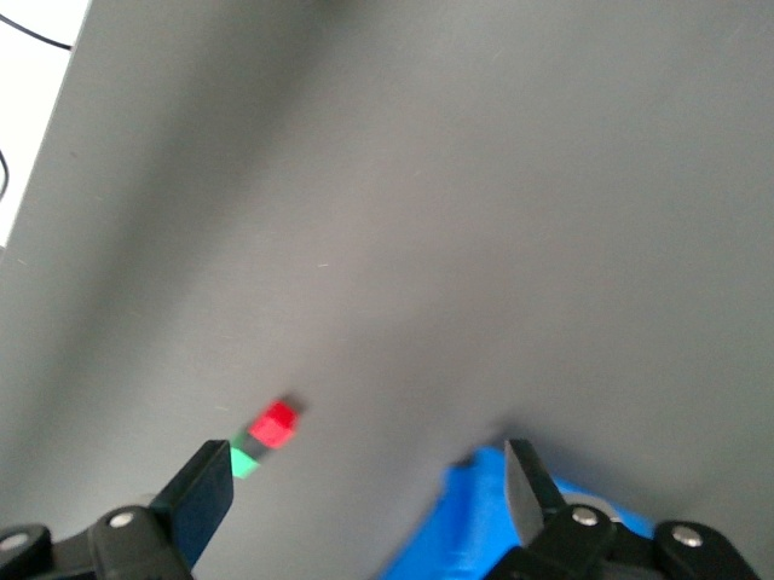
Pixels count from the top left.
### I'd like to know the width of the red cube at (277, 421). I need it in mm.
54 millimeters

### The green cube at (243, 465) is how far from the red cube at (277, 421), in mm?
96 millimeters

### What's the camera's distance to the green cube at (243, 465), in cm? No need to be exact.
60 centimeters

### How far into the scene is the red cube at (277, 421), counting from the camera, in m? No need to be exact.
0.55 meters

